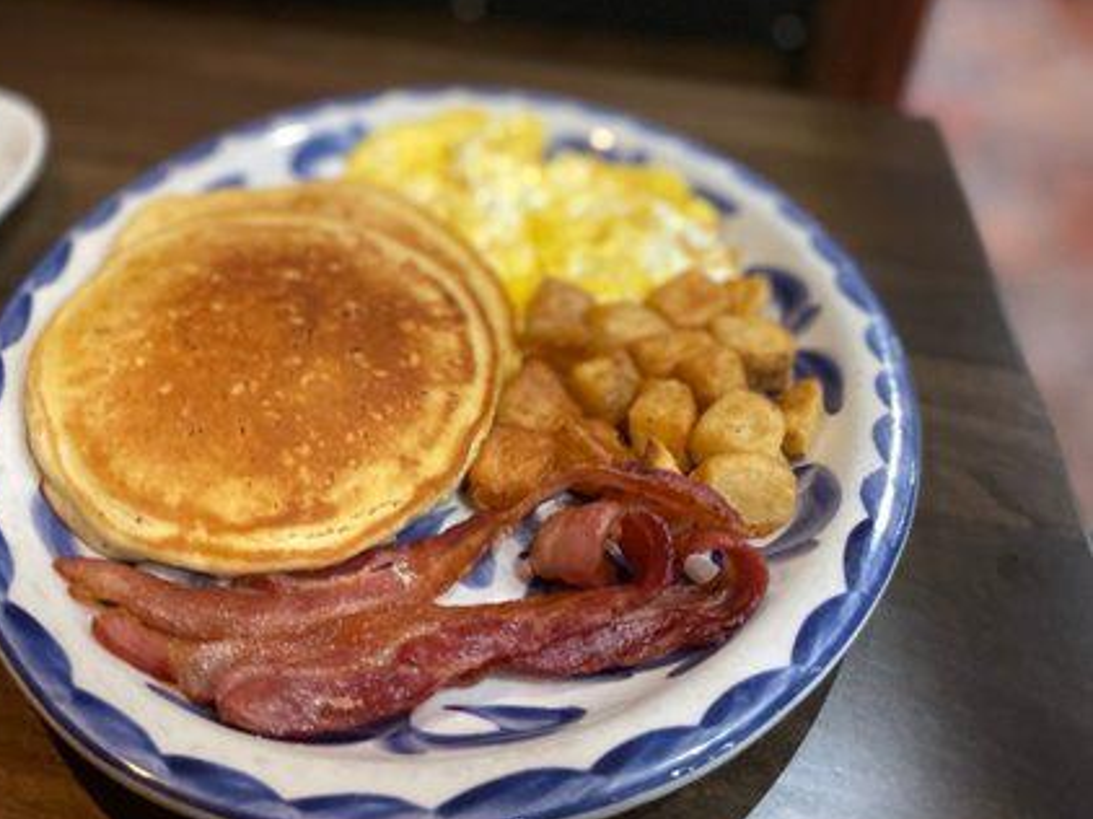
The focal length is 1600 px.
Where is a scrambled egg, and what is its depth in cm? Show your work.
Location: (547, 203)
Edges: (361, 146), (734, 265)
Apparent size = sqrt((734 - 361)^2 + (265 - 146)^2) = 392 px
Real size: about 14.3 cm
Distance from the camera = focal length * real size / apparent size = 1600 * 14.3 / 392 = 58.4 cm
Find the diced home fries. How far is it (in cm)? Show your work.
Location: (656, 395)
Edges: (503, 395), (822, 395)
Apparent size = 822 - 503 = 319 px
Real size: about 9.8 cm
Distance from the camera = focal length * real size / apparent size = 1600 * 9.8 / 319 = 49.2 cm
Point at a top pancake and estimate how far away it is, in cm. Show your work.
Location: (260, 395)
Edges: (32, 431), (493, 358)
Apparent size = sqrt((493 - 32)^2 + (431 - 358)^2) = 467 px
Real size: about 14.1 cm
Distance from the camera = focal length * real size / apparent size = 1600 * 14.1 / 467 = 48.3 cm
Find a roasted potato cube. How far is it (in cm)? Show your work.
Location: (752, 488)
Edges: (708, 460), (793, 511)
Apparent size = sqrt((793 - 708)^2 + (511 - 460)^2) = 99 px
Real size: about 2.8 cm
Distance from the camera = focal length * real size / apparent size = 1600 * 2.8 / 99 = 45.3 cm
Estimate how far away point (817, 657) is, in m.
0.409
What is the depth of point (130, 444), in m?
0.469
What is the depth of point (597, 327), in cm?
52.1
